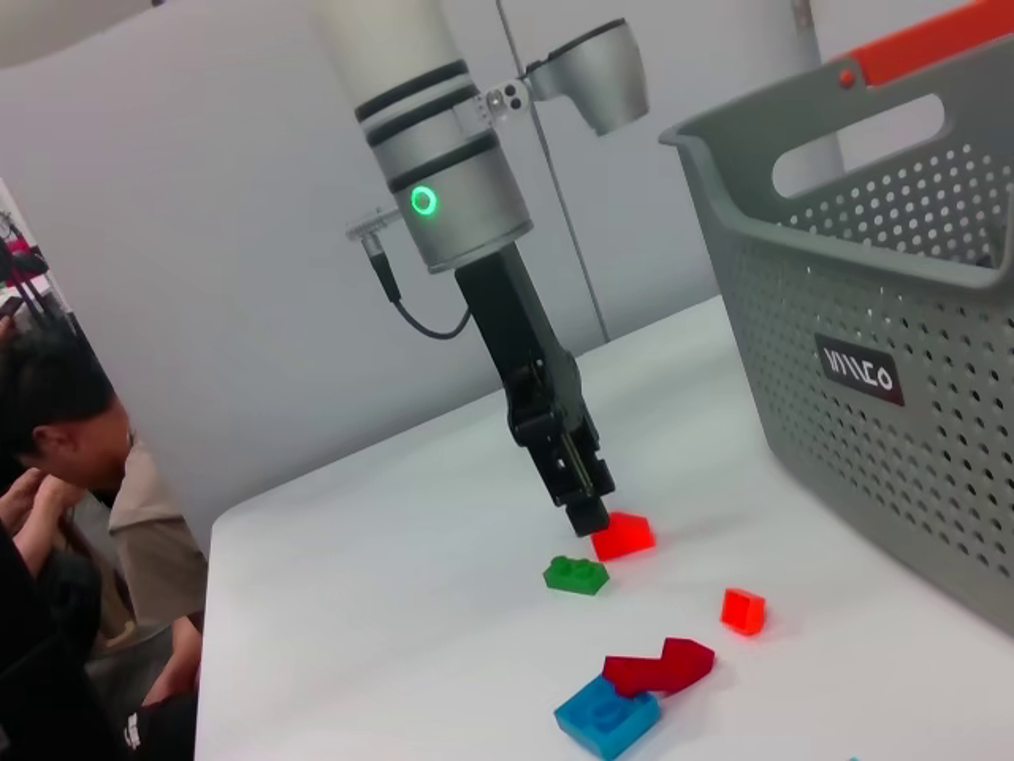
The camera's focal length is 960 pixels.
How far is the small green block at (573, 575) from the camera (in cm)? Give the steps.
True size: about 3.4 cm
Edge pixels: (545, 571), (607, 580)
Apparent size = sqrt((607 - 545)^2 + (580 - 571)^2) = 63 px
Depth = focal length * true size / apparent size = 960 * 3.4 / 63 = 51.8 cm
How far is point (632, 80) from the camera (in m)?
0.437
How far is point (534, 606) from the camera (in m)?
0.513
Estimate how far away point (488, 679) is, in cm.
47.1
